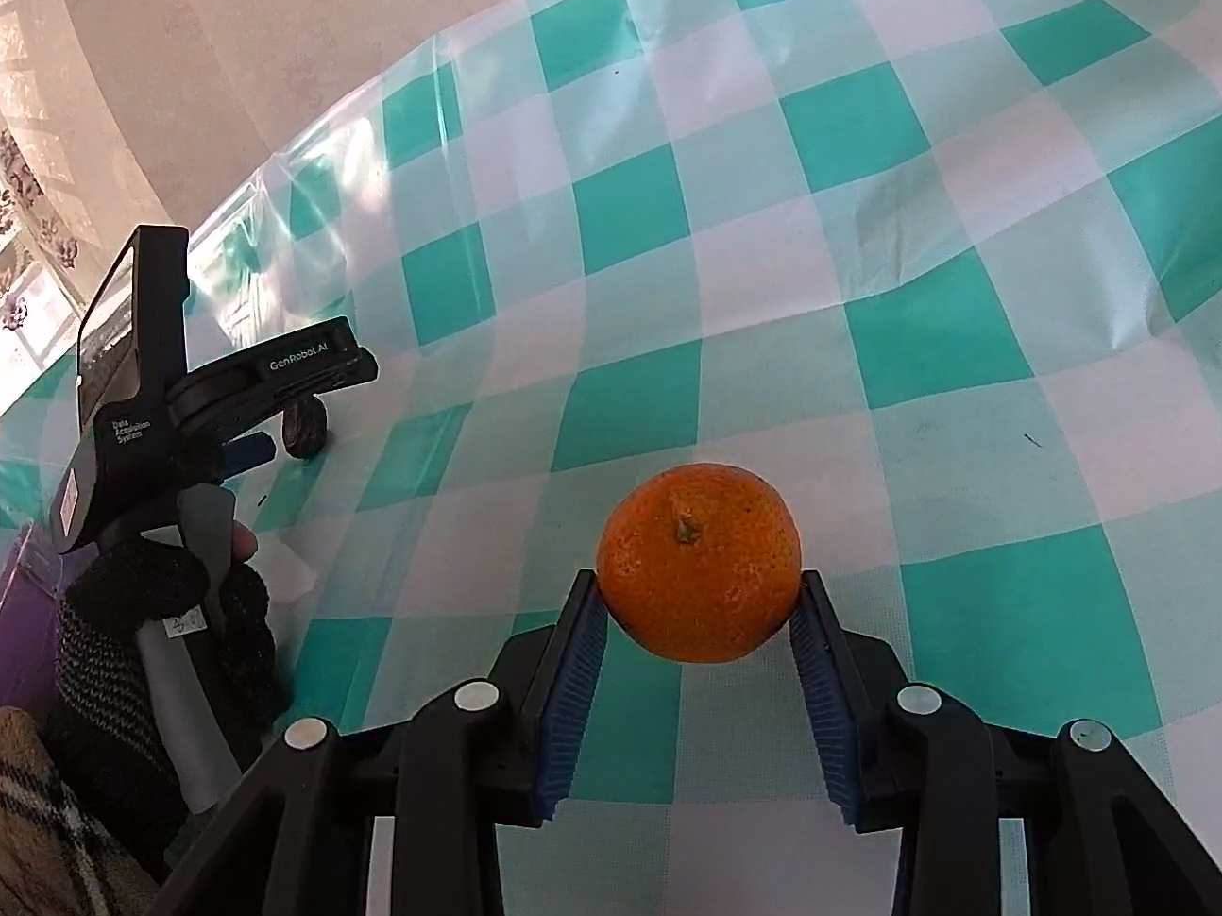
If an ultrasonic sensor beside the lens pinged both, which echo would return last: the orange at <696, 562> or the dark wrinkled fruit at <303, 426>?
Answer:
the dark wrinkled fruit
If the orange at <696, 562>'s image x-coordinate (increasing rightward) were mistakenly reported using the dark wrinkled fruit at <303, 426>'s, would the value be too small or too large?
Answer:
too small
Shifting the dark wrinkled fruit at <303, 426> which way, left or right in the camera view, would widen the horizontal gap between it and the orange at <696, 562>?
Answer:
left
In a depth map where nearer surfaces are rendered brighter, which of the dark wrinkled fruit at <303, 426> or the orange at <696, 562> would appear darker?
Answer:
the dark wrinkled fruit
